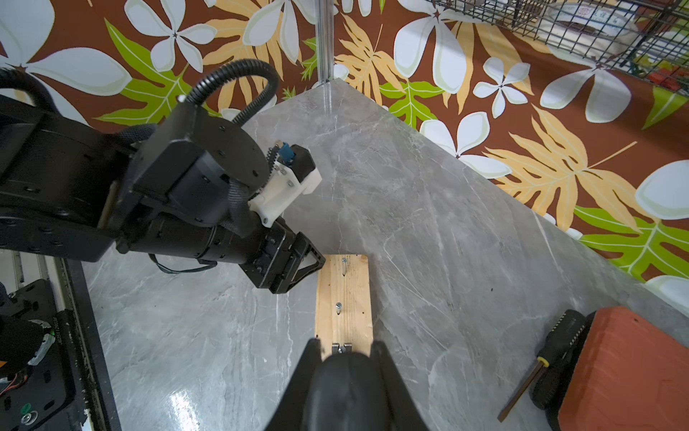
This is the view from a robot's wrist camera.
The spot at x=228, y=188 is how far from the camera? Answer: Approximately 16.7 cm
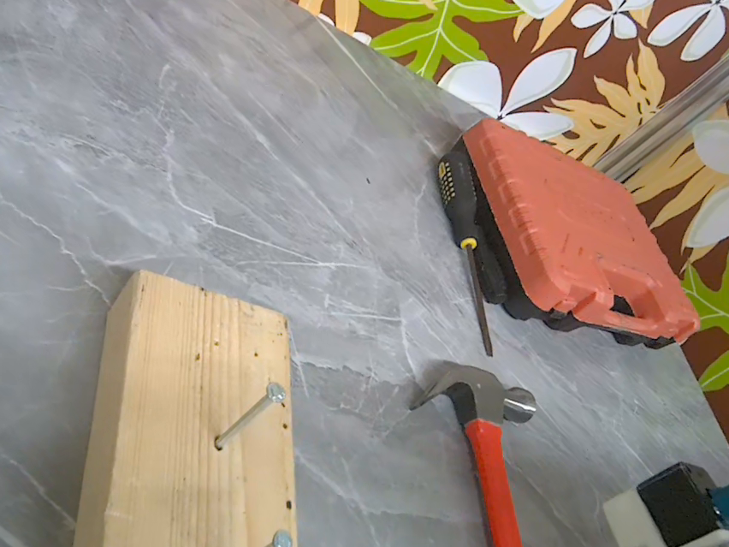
The spot at x=255, y=393 is how far from the camera? Answer: Approximately 25.5 cm
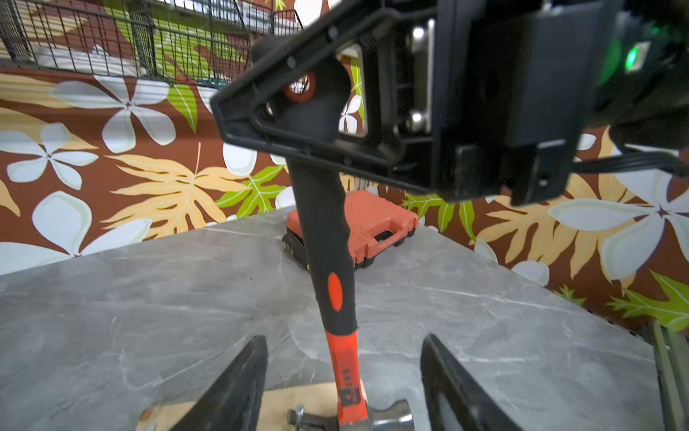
The spot at x=100, y=315 is how far from the camera? Answer: Approximately 32.4 cm
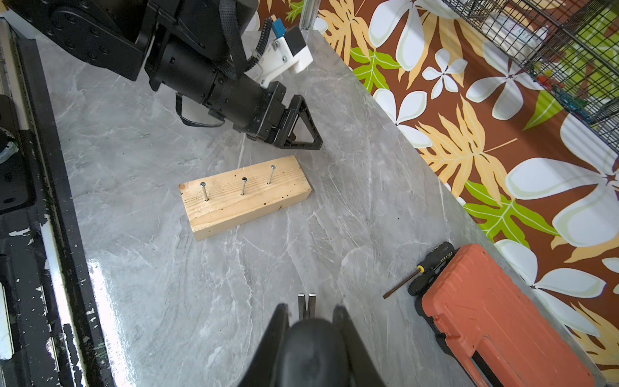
The spot at x=80, y=110 is how far from the camera? Answer: Approximately 38.1 cm
